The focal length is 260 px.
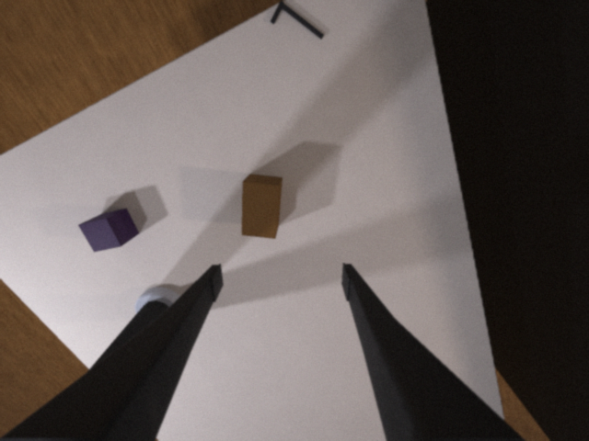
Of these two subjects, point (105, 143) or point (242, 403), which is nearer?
point (105, 143)

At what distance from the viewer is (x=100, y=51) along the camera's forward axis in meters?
0.96

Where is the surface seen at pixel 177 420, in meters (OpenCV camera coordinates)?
(-0.289, 0.494, 0.632)

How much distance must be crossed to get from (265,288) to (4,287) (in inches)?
71.21

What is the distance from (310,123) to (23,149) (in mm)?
440

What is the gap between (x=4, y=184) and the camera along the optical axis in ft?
1.36

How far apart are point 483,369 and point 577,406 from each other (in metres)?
0.45

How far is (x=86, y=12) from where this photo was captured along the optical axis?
91.2cm

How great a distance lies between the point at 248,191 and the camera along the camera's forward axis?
13.83 inches

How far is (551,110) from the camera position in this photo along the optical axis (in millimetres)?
453

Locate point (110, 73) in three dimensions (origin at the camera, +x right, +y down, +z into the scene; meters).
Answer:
(-0.703, -0.566, 0.981)

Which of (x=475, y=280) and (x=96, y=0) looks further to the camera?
(x=96, y=0)

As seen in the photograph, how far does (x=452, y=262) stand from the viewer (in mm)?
434

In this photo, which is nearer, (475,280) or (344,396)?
(475,280)

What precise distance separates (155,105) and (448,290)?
0.56m

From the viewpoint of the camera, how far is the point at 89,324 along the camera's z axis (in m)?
0.52

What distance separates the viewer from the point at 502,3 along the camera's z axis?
0.47 metres
